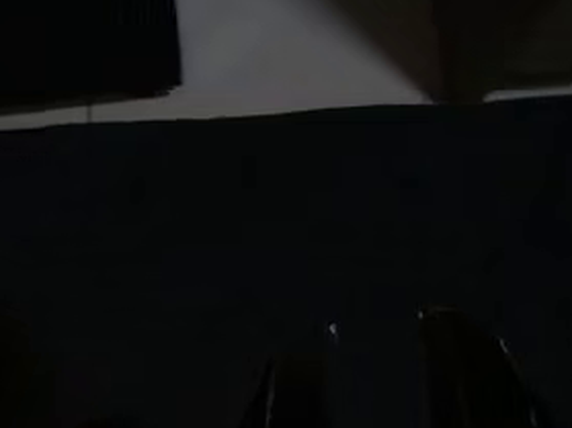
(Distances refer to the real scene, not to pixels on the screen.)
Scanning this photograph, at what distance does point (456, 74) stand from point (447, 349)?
0.61 metres

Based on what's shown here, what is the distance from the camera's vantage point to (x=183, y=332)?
2.136ft

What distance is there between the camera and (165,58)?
0.60 meters

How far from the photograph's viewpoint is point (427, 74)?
0.70m

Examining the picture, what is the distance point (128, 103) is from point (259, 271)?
0.18 metres

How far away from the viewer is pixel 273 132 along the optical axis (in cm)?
68.0

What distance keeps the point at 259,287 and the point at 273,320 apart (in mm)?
28

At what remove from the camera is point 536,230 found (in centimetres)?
67.2

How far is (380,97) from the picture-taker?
0.69 meters

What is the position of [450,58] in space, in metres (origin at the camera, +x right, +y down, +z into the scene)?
(0.138, -0.131, 0.687)

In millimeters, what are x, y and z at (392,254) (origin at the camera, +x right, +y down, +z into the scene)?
(86, 32, 664)

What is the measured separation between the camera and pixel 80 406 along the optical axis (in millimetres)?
641

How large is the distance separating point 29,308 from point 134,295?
0.08 metres

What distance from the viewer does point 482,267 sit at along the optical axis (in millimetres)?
665

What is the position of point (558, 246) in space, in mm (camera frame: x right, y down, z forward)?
(223, 26, 671)

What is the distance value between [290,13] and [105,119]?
7.13 inches

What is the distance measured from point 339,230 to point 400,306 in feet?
0.25

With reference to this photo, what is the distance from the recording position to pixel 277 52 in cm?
69.8
